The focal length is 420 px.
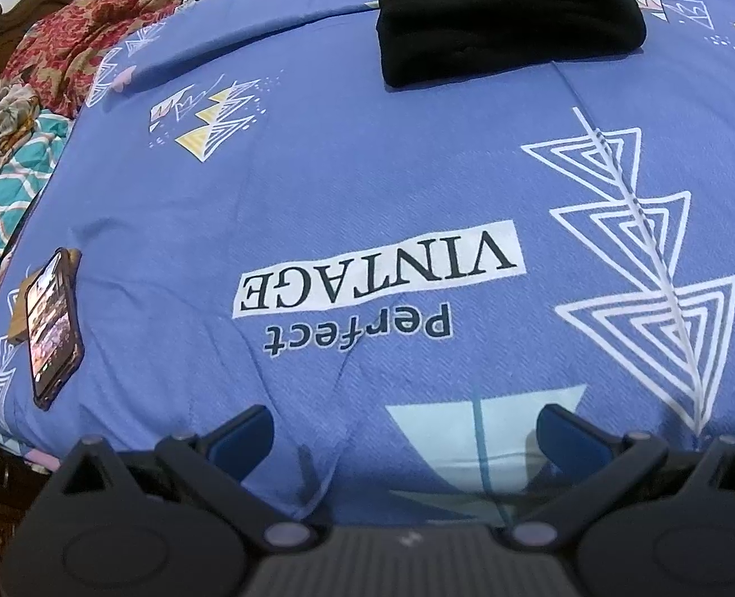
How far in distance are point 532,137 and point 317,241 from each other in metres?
0.152

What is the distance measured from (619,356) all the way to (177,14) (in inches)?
32.50

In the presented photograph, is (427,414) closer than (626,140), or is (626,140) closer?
(427,414)

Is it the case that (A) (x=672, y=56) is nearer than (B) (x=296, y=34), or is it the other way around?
(A) (x=672, y=56)

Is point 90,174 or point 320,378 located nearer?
point 320,378

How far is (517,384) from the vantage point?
169 millimetres

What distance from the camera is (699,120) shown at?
197 millimetres

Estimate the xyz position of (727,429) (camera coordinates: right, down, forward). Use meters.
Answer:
(0.155, 0.056, 0.124)

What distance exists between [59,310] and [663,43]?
0.588 meters

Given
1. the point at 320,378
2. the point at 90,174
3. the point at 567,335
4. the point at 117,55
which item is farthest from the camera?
the point at 117,55

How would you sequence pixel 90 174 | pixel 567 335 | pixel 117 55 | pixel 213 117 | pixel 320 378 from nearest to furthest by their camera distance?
pixel 567 335
pixel 320 378
pixel 213 117
pixel 90 174
pixel 117 55

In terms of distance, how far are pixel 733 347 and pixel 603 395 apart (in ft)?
0.235

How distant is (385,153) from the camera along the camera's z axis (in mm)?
274

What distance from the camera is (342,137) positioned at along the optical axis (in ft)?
0.979

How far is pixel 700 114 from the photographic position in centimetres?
19.8

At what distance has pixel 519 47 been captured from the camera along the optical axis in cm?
27.0

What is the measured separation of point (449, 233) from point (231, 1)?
1.931 ft

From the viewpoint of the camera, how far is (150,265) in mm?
291

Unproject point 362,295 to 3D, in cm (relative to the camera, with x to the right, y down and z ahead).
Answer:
(-0.3, -0.2, 22.0)

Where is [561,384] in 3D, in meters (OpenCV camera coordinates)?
(0.082, 0.036, 0.162)

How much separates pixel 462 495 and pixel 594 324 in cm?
9.6

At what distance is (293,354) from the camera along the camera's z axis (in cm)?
21.2

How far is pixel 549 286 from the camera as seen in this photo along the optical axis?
185mm
